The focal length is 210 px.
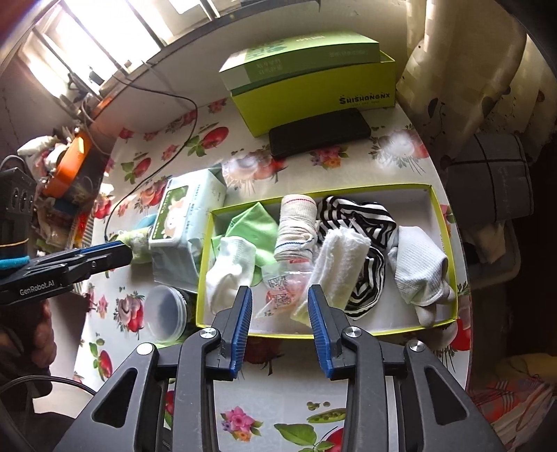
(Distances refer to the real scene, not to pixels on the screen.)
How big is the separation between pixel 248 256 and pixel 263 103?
0.245 m

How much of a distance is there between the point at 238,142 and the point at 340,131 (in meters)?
0.191

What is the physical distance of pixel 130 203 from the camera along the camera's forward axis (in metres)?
0.433

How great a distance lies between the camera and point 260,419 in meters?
0.187

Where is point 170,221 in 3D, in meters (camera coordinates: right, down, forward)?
(-0.140, -0.020, 0.253)

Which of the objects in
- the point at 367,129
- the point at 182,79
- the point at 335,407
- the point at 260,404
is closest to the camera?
the point at 335,407

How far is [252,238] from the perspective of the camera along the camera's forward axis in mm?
256

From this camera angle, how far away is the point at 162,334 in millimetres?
207

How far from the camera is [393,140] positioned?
0.270 meters

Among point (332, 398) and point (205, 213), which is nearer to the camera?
point (332, 398)

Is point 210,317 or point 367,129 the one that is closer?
point 210,317

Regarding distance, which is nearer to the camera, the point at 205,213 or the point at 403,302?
the point at 403,302

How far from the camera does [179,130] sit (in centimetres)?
48.5

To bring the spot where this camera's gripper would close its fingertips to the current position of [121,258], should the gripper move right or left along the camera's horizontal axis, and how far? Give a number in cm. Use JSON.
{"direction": "left", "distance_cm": 13.6}

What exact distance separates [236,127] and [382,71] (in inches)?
11.91

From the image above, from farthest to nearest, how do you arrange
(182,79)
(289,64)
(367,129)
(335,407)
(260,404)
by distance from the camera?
(182,79) > (367,129) > (289,64) > (260,404) > (335,407)

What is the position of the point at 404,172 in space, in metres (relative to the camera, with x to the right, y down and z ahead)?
(0.172, -0.086, 0.246)

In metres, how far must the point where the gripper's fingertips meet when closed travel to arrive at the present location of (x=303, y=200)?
0.126

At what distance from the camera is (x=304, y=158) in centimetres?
30.7

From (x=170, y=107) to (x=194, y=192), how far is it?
40.0 centimetres

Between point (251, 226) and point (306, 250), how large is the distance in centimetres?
8.1

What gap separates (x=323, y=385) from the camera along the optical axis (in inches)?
7.36

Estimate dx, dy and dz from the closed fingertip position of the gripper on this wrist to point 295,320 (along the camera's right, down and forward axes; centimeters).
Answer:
(1.6, 4.7, 7.1)

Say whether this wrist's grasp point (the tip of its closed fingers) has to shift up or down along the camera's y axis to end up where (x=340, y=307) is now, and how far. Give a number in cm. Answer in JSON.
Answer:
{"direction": "down", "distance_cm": 3.1}

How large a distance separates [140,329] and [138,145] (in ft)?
1.740

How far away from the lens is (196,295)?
0.253 m

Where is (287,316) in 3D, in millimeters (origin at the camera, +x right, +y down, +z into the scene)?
(10, 90, 227)
